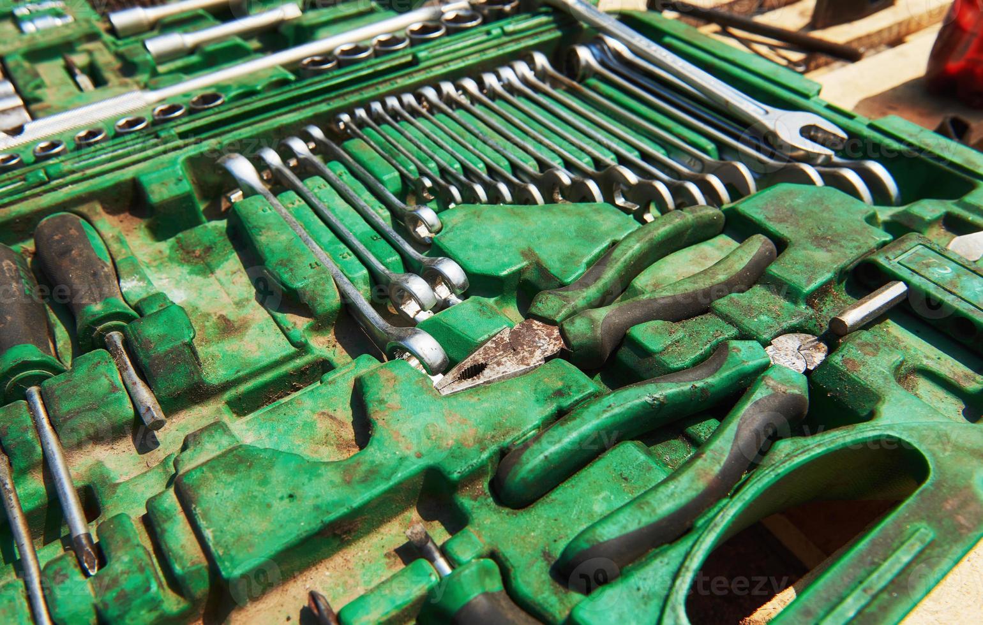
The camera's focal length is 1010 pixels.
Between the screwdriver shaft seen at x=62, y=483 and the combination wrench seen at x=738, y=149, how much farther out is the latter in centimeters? Something like 14.0cm.
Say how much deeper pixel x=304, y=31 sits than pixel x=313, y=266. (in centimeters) Around 17.5cm, I think.
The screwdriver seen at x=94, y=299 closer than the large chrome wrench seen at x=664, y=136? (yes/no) yes
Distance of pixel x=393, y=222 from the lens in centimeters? Its depth is about 46.6cm.
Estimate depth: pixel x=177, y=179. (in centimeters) The camera is 45.8cm from pixel x=177, y=179.
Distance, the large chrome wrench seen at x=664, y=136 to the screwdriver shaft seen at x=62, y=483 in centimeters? About 31.5cm apart.
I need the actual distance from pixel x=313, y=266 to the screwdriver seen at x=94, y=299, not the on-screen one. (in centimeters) Just about 8.8cm.
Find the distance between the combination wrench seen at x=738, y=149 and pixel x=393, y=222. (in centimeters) I get 16.9cm.
